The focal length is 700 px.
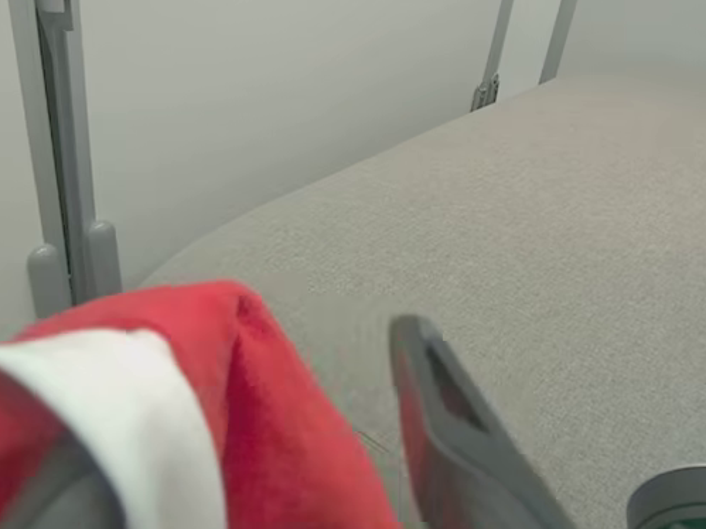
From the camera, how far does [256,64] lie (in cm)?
92.8

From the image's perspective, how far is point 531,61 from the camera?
4.846 ft

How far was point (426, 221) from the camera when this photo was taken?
2.059 feet

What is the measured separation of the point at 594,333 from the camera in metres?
0.507

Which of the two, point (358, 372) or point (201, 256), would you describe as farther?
point (201, 256)

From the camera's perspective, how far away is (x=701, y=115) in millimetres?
1014

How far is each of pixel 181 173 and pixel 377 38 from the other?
0.431 m

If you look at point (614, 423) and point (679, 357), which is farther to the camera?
point (679, 357)

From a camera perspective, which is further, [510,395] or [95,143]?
[95,143]

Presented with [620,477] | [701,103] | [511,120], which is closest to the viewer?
[620,477]

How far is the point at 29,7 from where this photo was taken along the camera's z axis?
2.112ft

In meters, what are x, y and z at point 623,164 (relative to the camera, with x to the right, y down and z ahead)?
(0.292, -0.108, 0.769)

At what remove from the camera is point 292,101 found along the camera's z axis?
1.024m

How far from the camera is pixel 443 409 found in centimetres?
8.8

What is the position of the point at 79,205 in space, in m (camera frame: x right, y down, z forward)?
(-0.315, -0.069, 0.781)

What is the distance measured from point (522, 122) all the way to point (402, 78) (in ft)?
1.300

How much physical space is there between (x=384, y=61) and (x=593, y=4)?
0.477 metres

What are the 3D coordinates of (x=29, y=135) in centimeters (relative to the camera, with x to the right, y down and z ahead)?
(-33.3, -13.4, 69.2)

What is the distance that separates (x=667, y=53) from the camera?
4.376 ft

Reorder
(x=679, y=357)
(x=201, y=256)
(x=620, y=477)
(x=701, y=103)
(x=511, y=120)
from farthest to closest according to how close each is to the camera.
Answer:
(x=701, y=103)
(x=511, y=120)
(x=201, y=256)
(x=679, y=357)
(x=620, y=477)

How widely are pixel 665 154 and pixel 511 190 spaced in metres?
0.246

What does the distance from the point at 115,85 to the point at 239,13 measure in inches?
7.86

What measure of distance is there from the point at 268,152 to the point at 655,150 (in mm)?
519
